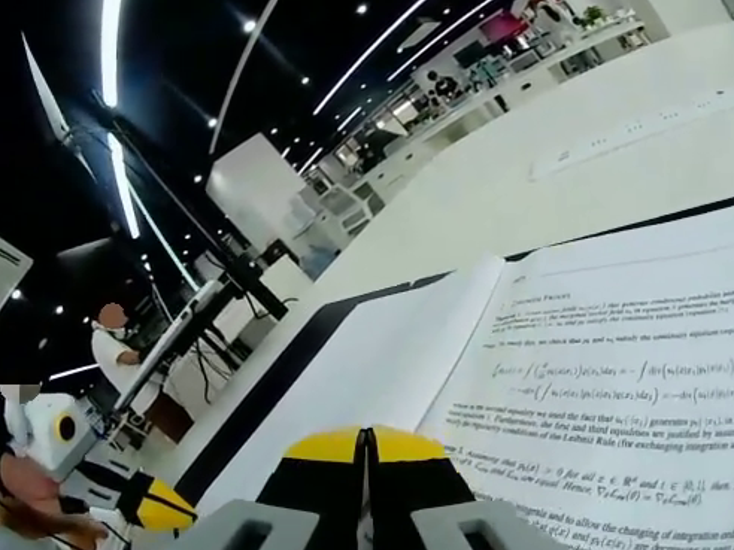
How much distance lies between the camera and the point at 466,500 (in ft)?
0.189

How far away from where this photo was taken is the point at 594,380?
0.263 feet

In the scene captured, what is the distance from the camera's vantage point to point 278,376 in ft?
1.056

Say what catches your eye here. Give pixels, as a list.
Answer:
- printed page [646, 374]

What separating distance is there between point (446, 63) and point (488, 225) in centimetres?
579.8

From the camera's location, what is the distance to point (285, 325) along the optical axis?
49.5 centimetres

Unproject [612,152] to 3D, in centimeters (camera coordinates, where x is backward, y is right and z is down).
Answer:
(-19.2, 20.7, -10.7)

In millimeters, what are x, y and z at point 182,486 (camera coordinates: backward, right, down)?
(-242, -201, 228)

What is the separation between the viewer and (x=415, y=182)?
2.463 ft

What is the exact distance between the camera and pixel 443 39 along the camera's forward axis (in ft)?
15.082

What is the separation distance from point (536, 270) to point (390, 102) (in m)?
5.802

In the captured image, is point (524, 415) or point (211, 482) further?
point (211, 482)

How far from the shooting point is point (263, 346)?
493mm

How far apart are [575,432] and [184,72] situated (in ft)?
12.367

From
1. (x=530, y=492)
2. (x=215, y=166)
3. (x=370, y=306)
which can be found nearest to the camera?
(x=530, y=492)

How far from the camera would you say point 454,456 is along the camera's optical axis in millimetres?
98

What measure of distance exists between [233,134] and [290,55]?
1.515 meters

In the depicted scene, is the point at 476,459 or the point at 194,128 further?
the point at 194,128
